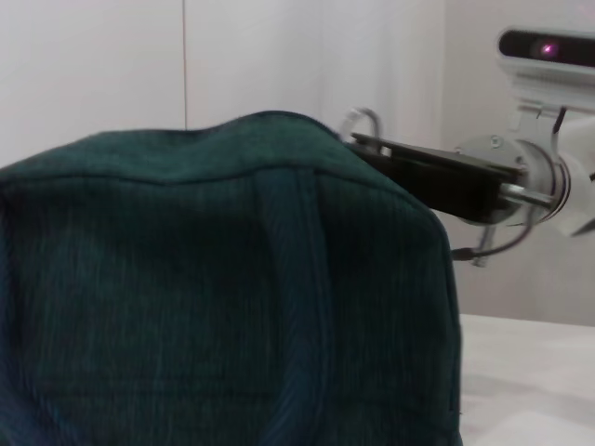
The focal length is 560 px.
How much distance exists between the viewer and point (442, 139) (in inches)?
65.25

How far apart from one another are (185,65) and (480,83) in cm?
115.1

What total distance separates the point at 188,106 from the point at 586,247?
3.997ft

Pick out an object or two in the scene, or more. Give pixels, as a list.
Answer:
- bag [186, 297]

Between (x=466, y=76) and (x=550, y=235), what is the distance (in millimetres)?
502

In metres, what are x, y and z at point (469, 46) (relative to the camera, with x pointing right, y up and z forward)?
(0.504, 0.508, 1.621)

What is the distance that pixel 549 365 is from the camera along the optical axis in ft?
1.963

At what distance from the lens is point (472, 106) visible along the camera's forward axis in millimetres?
1619

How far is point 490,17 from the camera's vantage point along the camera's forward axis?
1.595m

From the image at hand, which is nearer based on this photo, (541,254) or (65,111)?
(65,111)

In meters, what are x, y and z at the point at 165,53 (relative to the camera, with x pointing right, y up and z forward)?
(-0.146, 0.200, 0.660)

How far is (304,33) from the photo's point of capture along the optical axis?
93.7cm

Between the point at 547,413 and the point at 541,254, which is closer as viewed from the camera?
the point at 547,413

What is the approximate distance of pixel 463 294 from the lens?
5.380 ft

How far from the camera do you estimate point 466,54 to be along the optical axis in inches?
64.00

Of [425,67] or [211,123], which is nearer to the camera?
[211,123]

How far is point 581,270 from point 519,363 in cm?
104.3

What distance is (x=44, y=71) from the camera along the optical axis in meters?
0.527
